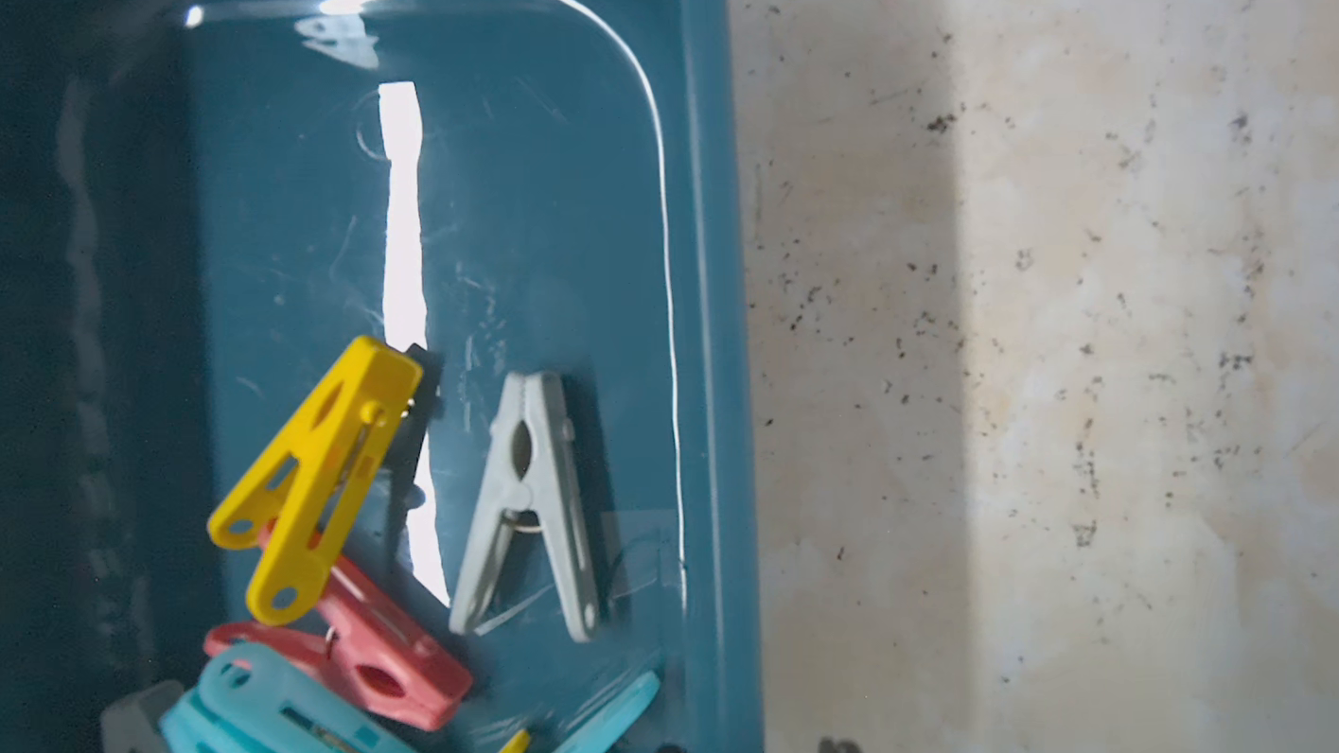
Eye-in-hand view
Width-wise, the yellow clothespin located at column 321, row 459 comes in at 1 inch.
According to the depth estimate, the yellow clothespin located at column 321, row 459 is 5 inches from the camera.
